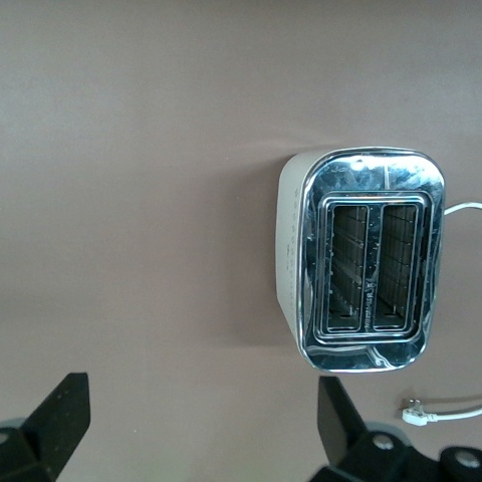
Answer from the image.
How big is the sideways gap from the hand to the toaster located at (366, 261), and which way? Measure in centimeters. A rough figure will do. right by 16 cm
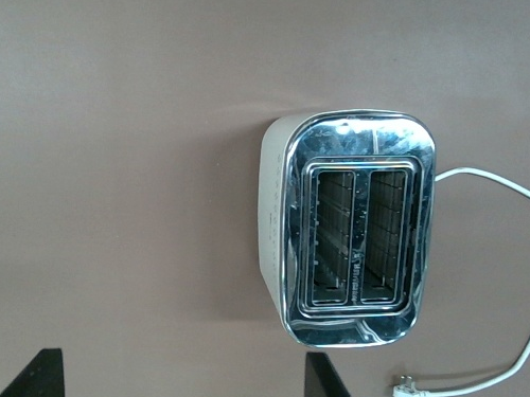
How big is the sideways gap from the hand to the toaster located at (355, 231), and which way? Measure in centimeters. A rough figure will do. right by 15 cm
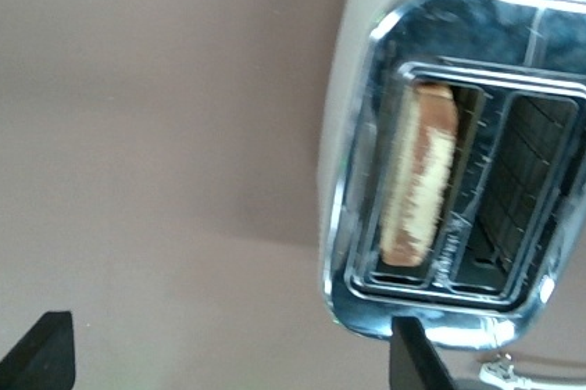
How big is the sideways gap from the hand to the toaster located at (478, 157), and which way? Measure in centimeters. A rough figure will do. right by 13 cm
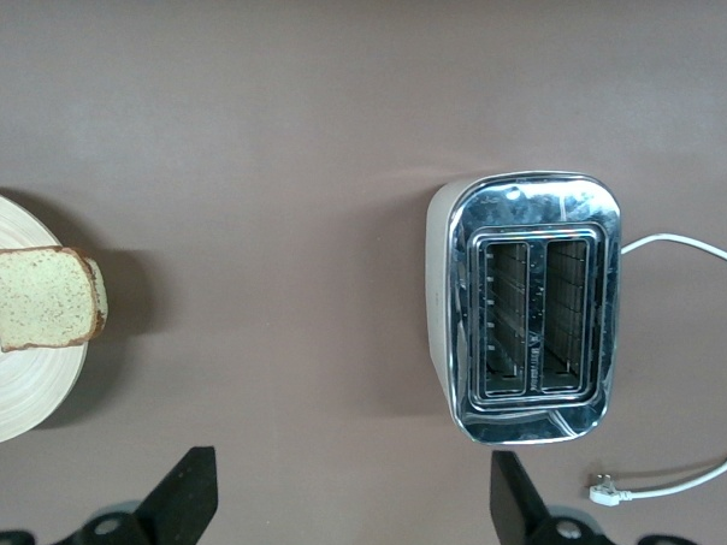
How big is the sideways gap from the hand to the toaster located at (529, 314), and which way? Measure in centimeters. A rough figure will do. right by 14 cm
